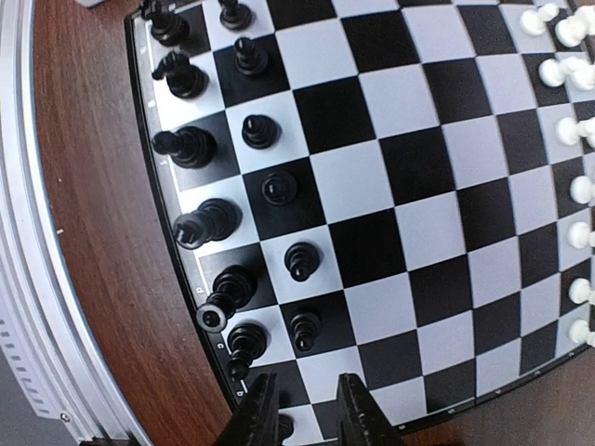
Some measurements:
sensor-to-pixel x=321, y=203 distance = 14 cm
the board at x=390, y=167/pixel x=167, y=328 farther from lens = pixel x=167, y=328
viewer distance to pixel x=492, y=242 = 14 cm
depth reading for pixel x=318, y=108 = 13 cm
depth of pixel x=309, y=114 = 14 cm
